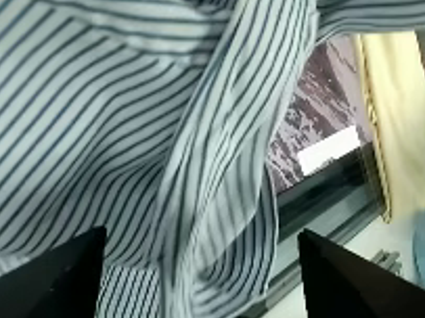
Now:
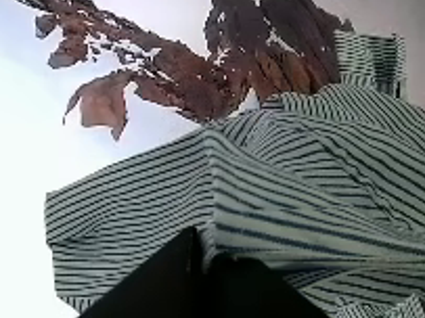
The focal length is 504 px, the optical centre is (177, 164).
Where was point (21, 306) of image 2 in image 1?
out of view
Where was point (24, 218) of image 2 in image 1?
out of view
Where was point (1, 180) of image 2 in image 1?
out of view
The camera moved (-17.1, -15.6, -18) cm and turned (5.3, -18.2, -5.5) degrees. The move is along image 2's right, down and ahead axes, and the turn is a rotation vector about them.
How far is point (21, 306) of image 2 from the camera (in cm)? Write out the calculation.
Same point in image 1: out of view, so can't triangulate
Depth ≈ 37.6 cm
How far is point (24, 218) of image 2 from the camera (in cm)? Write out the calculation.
Same point in image 1: out of view, so can't triangulate
Depth ≈ 38.3 cm
